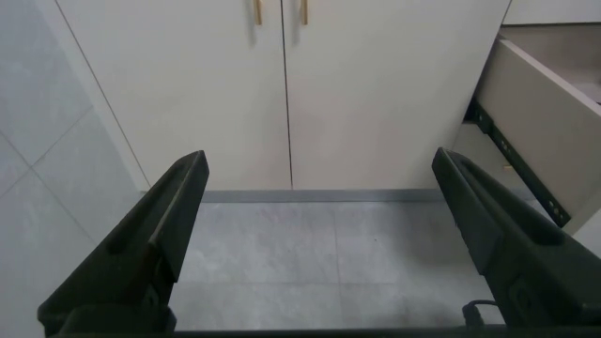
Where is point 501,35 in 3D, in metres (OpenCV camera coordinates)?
(0.405, -0.278, 0.605)

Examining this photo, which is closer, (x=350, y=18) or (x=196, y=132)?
(x=350, y=18)

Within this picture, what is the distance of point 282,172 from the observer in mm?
837

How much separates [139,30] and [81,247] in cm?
46.8

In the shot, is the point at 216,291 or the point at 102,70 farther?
the point at 216,291

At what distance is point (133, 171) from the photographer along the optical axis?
2.684 ft

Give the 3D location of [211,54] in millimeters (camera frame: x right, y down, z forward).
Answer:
(-178, -238, 609)

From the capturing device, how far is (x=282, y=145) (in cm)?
77.4

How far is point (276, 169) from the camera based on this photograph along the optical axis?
32.71 inches

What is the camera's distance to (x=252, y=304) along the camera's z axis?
0.745 m

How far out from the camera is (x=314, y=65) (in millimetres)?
628

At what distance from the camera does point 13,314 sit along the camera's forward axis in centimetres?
49.9

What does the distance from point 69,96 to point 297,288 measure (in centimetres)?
66.6

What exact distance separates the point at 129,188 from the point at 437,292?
849 mm

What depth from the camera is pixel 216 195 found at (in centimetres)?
97.9

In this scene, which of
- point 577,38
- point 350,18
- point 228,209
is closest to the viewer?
point 350,18

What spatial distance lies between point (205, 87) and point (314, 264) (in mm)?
524
